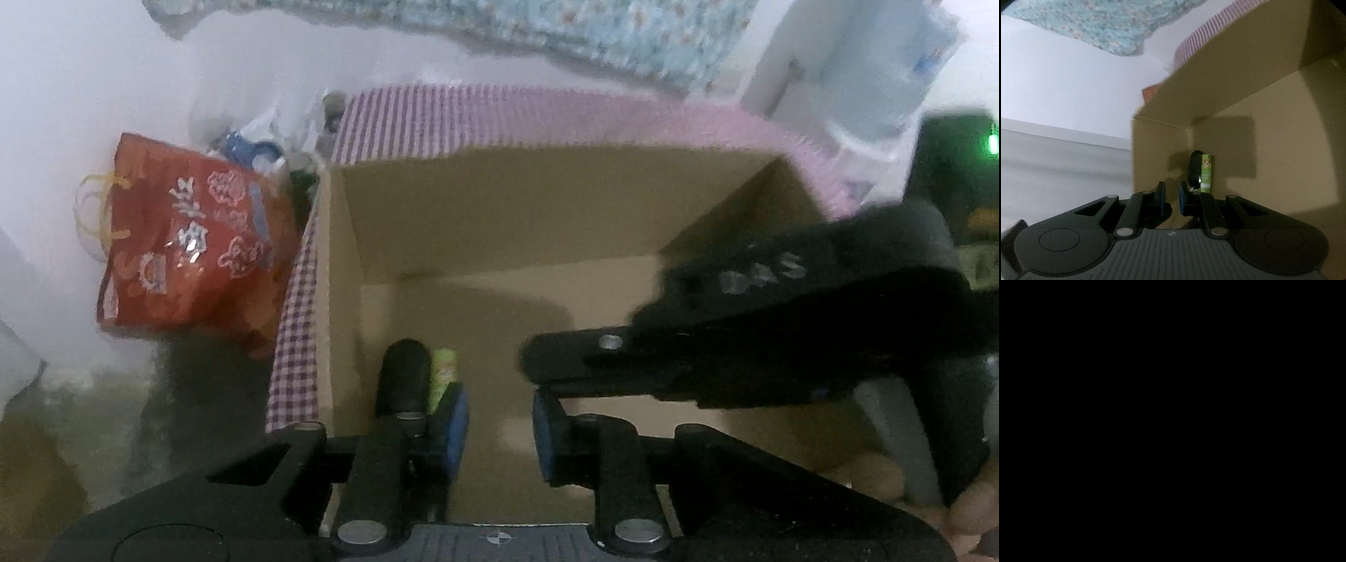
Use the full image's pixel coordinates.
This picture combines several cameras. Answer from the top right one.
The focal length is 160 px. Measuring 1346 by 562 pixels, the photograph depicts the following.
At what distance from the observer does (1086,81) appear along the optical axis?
25.89 inches

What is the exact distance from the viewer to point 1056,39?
0.56m

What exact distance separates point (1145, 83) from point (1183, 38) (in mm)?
343

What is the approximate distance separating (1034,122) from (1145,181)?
628 mm

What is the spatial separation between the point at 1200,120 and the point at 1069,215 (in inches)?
9.57

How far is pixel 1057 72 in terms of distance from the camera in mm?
569

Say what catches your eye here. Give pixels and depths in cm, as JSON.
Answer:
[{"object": "green tube", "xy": [1206, 173], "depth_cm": 23.6}]

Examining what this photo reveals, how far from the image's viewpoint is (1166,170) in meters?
0.25

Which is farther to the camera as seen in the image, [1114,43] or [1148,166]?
[1114,43]

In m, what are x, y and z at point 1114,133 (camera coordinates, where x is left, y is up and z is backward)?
(0.266, 0.061, -0.721)

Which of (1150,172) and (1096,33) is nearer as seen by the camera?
(1150,172)

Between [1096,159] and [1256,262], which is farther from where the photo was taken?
[1096,159]

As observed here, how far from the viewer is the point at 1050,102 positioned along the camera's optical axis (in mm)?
543

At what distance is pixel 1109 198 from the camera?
85 mm

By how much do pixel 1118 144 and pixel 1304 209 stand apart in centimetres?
85.4

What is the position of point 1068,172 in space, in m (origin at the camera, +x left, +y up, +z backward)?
(0.646, -0.158, -0.851)

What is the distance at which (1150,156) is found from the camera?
234 millimetres

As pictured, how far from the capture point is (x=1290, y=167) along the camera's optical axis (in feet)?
0.48
